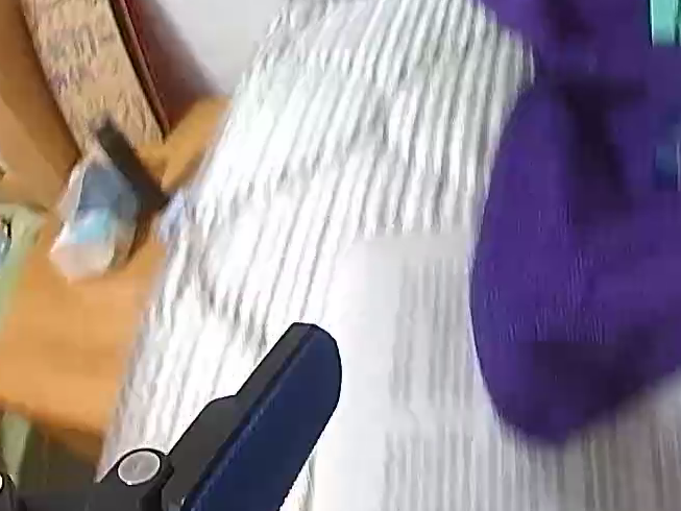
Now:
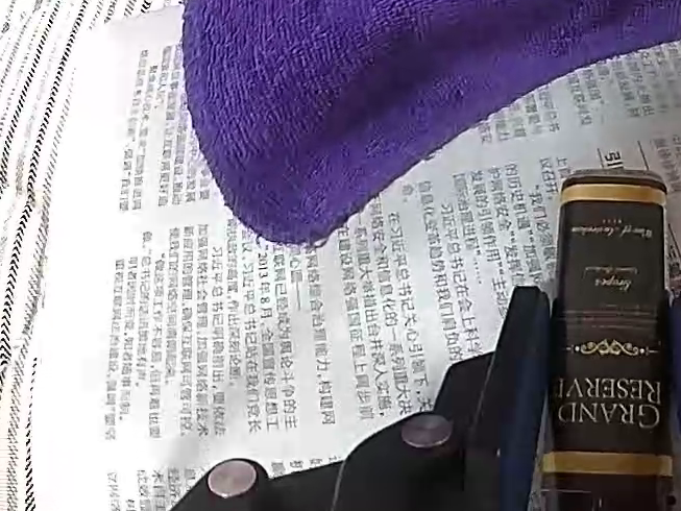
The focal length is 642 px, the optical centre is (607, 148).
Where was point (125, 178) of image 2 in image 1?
[395, 376]
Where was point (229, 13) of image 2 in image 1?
[515, 299]
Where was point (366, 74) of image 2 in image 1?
[626, 344]
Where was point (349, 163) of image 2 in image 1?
[602, 400]
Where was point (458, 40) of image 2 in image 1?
out of view
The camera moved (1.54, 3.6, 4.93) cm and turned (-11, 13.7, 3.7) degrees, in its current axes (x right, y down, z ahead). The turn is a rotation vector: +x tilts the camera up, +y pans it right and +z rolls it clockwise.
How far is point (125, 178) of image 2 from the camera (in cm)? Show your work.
In image 1: (395, 376)
Lens distortion: too large to triangulate
Estimated depth ~ 13.1 cm
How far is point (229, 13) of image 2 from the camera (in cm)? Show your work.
In image 1: (515, 299)
Lens distortion: too large to triangulate
Estimated depth ~ 11.3 cm
